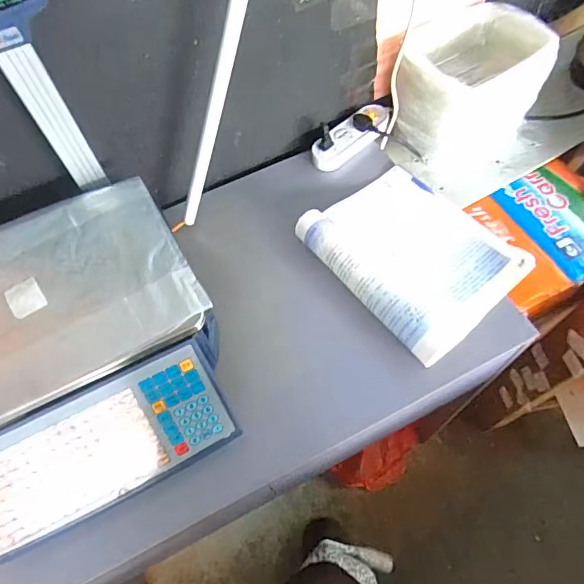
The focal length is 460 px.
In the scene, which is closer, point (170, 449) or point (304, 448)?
point (170, 449)

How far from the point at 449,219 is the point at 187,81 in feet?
1.57

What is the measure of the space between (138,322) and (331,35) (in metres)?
0.55

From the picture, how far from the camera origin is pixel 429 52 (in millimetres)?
830

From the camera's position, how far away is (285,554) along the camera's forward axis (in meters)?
1.33

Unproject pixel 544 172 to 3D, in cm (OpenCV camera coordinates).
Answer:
(48.1, -22.8, 88.2)

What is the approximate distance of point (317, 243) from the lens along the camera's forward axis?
73.8 cm

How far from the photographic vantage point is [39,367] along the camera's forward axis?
0.54 metres

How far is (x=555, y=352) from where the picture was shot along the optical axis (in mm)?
998

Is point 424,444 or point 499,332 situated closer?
point 499,332

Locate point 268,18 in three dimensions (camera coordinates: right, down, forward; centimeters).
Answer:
(-3.4, -39.8, 67.6)

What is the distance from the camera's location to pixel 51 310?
0.57m

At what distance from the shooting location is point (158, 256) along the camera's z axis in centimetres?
59.9

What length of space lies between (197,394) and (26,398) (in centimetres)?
19.1

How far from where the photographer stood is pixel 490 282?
732mm

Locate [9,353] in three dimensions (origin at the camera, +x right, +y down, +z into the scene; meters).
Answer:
(-0.333, 0.073, 0.546)

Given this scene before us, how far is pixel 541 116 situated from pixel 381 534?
117.2 centimetres

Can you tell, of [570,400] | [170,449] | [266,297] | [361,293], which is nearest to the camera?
[170,449]

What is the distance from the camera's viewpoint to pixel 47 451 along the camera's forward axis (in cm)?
54.1

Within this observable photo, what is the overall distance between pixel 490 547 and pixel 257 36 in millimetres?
1444

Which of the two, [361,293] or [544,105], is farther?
[544,105]

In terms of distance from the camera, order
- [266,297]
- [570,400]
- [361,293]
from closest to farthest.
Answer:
1. [361,293]
2. [266,297]
3. [570,400]

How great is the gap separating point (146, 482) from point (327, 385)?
309 millimetres
